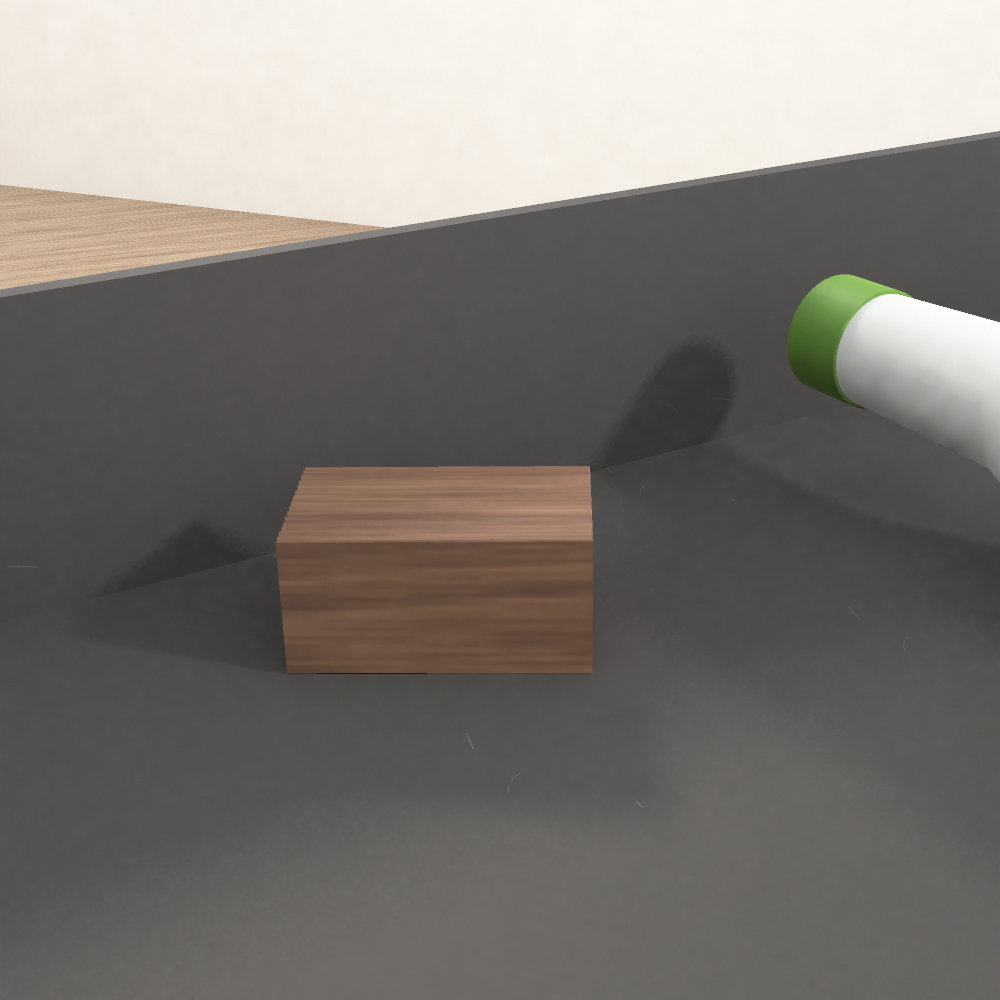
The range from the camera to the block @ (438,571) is 0.31m.
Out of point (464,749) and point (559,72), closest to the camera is point (464,749).
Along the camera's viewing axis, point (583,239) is 0.38m out.
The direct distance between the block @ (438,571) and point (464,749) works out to 0.04m.
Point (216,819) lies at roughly 0.27m from the camera.
